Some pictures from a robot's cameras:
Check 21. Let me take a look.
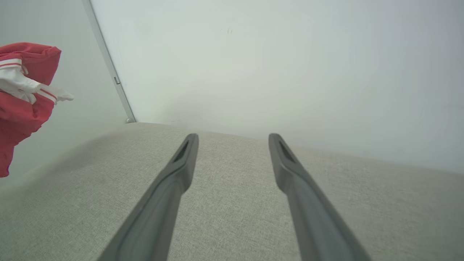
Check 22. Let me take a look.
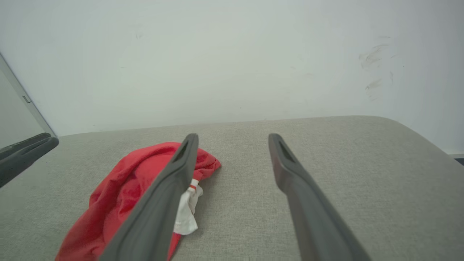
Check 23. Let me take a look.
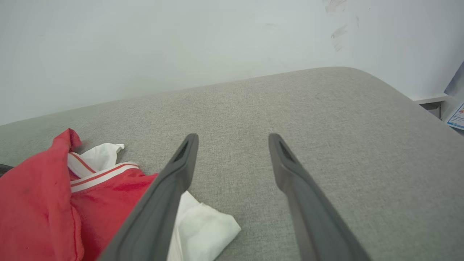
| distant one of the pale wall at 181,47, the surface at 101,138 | the pale wall at 181,47 |
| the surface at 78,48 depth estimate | 19.7in |
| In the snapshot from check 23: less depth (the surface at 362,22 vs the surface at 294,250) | the surface at 294,250 |
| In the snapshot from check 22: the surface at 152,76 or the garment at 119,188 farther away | the surface at 152,76 |
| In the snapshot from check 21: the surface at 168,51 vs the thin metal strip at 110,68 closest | the surface at 168,51 |
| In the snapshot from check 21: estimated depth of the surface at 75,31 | 27.2in |
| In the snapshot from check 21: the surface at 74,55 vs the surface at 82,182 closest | the surface at 82,182 |
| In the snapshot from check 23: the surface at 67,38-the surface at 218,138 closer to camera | the surface at 218,138 |
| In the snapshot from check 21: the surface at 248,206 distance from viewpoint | 10.0in |
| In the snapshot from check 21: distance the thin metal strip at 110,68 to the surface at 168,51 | 15.4in |
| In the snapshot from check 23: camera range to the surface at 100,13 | 17.7in |
